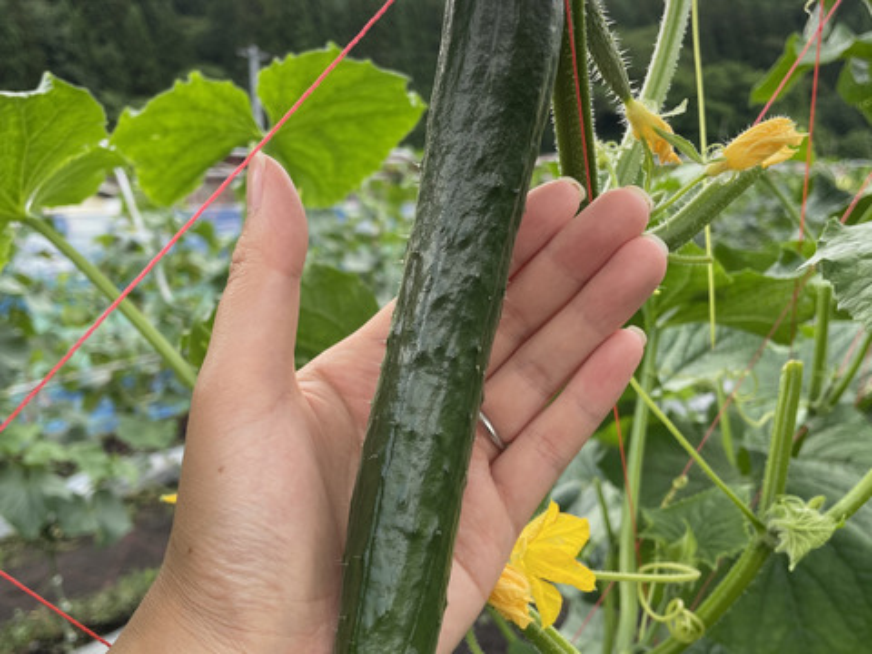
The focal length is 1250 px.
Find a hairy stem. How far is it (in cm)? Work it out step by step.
Location: (782, 435)
Edge pixels: (763, 515), (796, 362)
Size in pixels = √((796 - 763)² + (515 - 362)²) = 157 px
Real size ≈ 6.1 cm
Depth = focal length · real size / size in pixels = 1250 · 6.1 / 157 = 48.6 cm
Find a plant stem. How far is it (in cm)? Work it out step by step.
Location: (113, 295)
Edge pixels: (33, 217), (195, 380)
Size in pixels = √((195 - 33)² + (380 - 217)²) = 230 px
Real size ≈ 10.7 cm
Depth = focal length · real size / size in pixels = 1250 · 10.7 / 230 = 58.2 cm
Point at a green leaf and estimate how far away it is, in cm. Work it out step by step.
Location: (335, 120)
Edge pixels: (267, 146), (422, 106)
Size in pixels = √((422 - 267)² + (146 - 106)²) = 160 px
Real size ≈ 8.8 cm
Depth = focal length · real size / size in pixels = 1250 · 8.8 / 160 = 68.8 cm
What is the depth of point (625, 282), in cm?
47.6
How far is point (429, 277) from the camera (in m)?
0.41
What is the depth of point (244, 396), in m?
0.45
